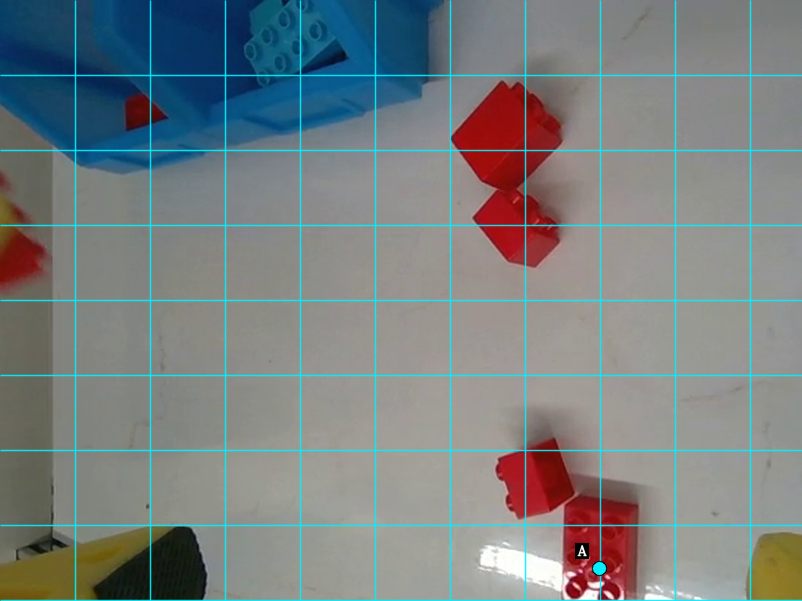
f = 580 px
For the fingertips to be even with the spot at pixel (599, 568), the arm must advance thirteen centimetres.
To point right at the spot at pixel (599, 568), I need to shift six centimetres right and fourteen centimetres down.
